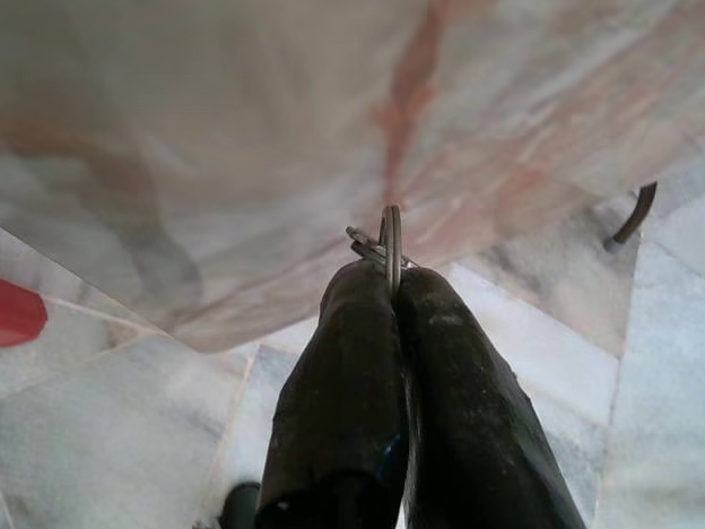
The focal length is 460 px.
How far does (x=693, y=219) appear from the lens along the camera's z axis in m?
0.845

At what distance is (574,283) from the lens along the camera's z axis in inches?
30.97

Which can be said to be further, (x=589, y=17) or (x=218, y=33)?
(x=589, y=17)

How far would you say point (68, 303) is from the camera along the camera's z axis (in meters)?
0.651

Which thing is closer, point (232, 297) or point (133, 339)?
point (232, 297)

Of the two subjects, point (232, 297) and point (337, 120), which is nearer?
point (337, 120)

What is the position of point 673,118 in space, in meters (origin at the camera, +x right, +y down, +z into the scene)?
(0.200, -0.091, 0.278)

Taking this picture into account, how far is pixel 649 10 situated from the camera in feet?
0.483

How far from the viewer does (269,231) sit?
0.187 m

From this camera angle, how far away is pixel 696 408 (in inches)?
30.38

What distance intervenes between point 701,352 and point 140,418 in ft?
3.031

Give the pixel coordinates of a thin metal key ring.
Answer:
(391, 231)

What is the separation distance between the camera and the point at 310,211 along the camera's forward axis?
185mm

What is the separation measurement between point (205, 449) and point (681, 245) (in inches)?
34.89

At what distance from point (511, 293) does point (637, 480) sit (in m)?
0.356

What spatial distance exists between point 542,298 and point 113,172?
0.766 metres

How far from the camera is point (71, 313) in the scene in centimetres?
64.8

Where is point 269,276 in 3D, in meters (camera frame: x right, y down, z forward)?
(-0.045, 0.007, 0.249)
